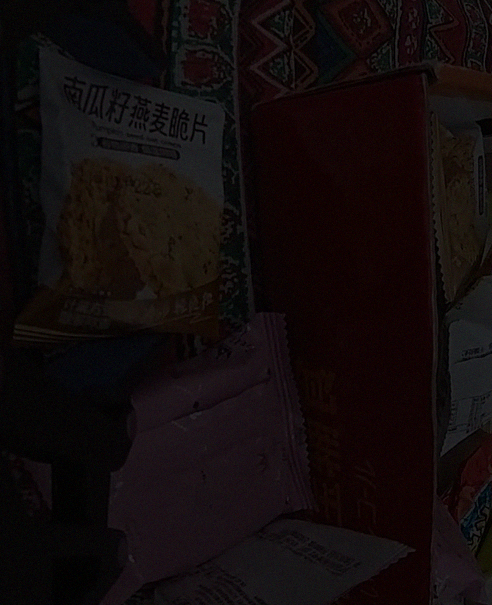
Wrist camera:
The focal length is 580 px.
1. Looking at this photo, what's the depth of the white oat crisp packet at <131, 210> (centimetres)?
Roughly 14 cm
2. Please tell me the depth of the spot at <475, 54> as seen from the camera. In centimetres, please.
Roughly 31 cm
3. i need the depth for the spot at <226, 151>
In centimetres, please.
Roughly 18 cm
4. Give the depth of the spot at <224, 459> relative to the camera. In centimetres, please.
Roughly 17 cm
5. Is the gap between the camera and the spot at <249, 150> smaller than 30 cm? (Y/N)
Y
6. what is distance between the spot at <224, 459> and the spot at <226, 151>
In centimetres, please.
Roughly 10 cm
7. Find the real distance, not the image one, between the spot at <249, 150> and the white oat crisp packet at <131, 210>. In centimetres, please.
Roughly 7 cm
